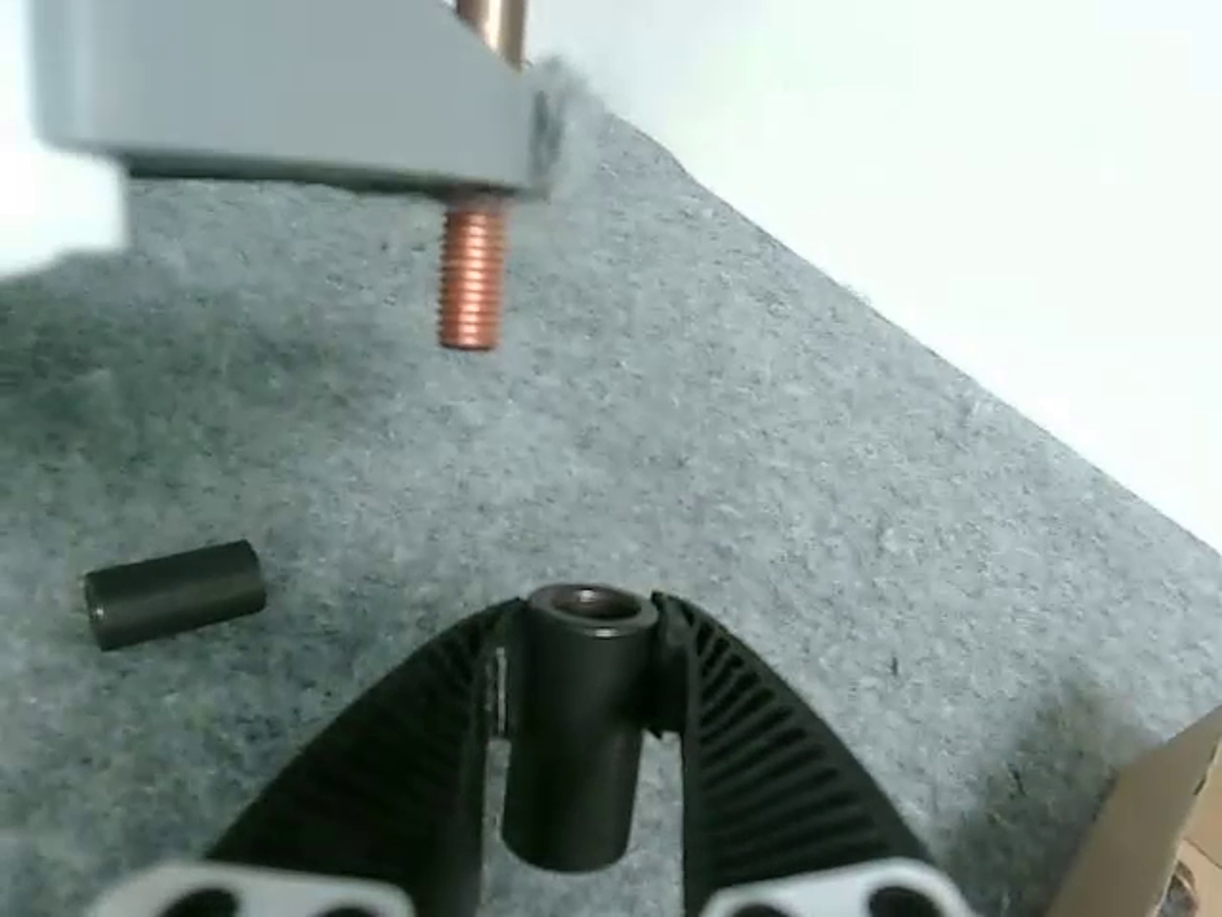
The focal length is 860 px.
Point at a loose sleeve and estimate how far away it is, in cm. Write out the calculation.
Position in the image: (174, 595)
Edges: (166, 556), (184, 630)
Apparent size = √((184 - 166)² + (630 - 556)²) = 76 px
True size ≈ 1.7 cm
Distance from the camera = focal length · true size / apparent size = 860 · 1.7 / 76 = 19.2 cm
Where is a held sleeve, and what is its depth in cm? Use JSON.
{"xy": [575, 747], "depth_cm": 11.6}
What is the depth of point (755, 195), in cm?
46.9
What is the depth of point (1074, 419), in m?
0.411
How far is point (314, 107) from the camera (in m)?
0.075
